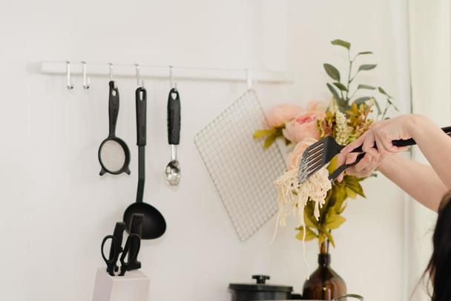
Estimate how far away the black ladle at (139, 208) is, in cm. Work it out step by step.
Edge pixels: (135, 89), (157, 239)
Actual size ≈ 33.4 cm
Apparent size = √((157 − 135)² + (239 − 89)²) = 152 px
Focal length ≈ 1050 px
Distance = focal length × actual size ÷ apparent size = 1050 × 33.4 ÷ 152 = 230.7 cm
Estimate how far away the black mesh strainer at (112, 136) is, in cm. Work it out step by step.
Edge pixels: (113, 80), (113, 175)
Actual size ≈ 21.0 cm
Apparent size = 175 − 80 = 95 px
Distance = focal length × actual size ÷ apparent size = 1050 × 21.0 ÷ 95 = 232.1 cm
